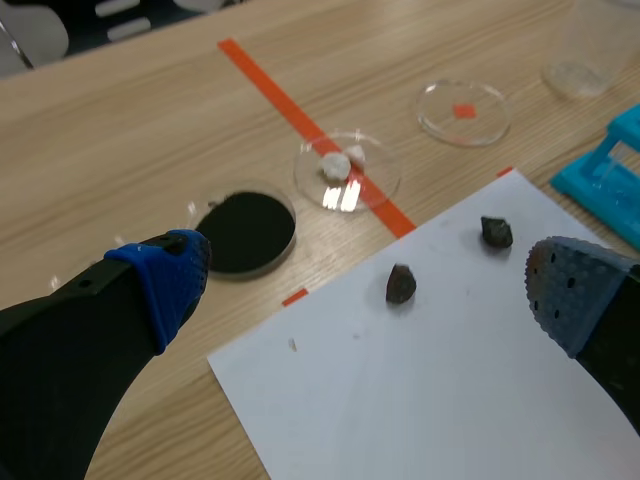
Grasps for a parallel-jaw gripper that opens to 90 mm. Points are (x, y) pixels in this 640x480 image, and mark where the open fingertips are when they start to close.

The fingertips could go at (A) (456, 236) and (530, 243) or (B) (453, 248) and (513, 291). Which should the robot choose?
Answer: A

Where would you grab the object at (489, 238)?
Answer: [[462, 220], [522, 255]]

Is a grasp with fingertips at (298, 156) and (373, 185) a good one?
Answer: Yes

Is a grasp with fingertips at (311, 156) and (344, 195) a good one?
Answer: Yes

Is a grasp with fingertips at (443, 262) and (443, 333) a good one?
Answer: No

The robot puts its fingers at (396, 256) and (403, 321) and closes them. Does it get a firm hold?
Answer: Yes

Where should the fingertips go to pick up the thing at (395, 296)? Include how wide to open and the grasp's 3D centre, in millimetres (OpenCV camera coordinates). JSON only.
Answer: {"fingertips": [[371, 285], [429, 290]], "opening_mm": 41, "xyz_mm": [54, 29, 276]}

